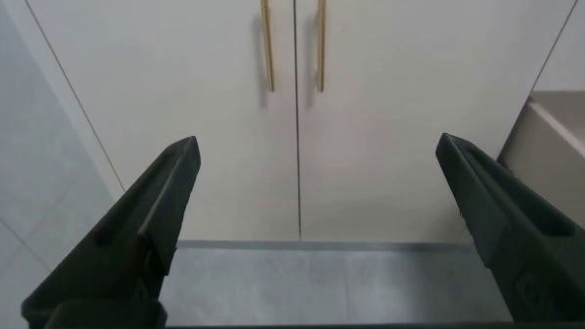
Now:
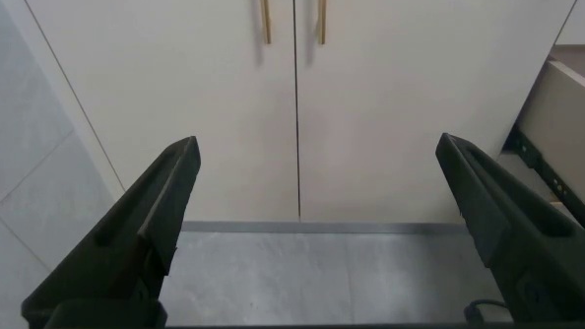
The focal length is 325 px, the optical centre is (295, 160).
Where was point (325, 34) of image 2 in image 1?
[324, 80]
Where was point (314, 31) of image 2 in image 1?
[314, 78]
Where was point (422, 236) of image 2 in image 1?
[418, 253]
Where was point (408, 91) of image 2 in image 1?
[400, 128]
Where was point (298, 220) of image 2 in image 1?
[299, 239]
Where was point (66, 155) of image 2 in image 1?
[84, 185]
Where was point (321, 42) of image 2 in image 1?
[320, 89]
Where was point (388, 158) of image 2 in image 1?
[383, 186]
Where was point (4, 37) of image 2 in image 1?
[33, 86]
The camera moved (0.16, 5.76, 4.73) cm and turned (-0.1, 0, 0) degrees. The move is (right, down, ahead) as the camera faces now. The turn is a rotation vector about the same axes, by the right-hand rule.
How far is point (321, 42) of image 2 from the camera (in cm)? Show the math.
Match in image 1: (320, 89)
Lens distortion: small
With the camera's turn undone = (320, 89) rotated by (0.1, 0, 0) degrees = (320, 88)
Disparity in y = 88 - 42 = 46 px
Pixels from centre = 88 - 160 = -72 px
Depth = (focal length * move down - pixels from centre * move ahead) / disparity = (325 * 5.76 - (-72) * 4.73) / 46 = (1872 - (-340.56)) / 46 = 2212.56 / 46 = 48.1 cm
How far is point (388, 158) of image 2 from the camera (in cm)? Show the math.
Match in image 1: (383, 186)
Lens distortion: small
With the camera's turn undone = (383, 186) rotated by (0.1, 0, 0) degrees = (383, 185)
Disparity in y = 185 - 158 = 27 px
Pixels from centre = 185 - 160 = 25 px
Depth = (focal length * move down - pixels from centre * move ahead) / disparity = (325 * 5.76 - 25 * 4.73) / 27 = (1872 - 118.25) / 27 = 1753.75 / 27 = 65.0 cm
